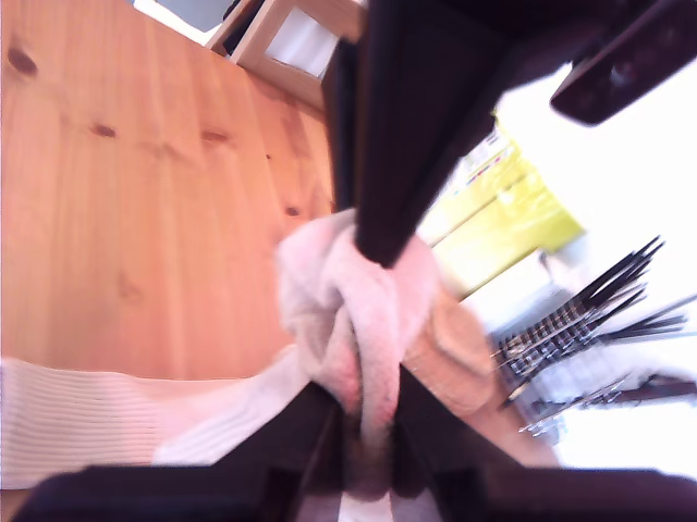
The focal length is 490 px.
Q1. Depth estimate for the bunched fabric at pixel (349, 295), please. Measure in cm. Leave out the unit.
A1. 10

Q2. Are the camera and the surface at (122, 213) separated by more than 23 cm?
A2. yes

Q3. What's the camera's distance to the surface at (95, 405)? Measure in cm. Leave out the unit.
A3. 31

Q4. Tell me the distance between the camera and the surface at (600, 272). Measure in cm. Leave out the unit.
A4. 72

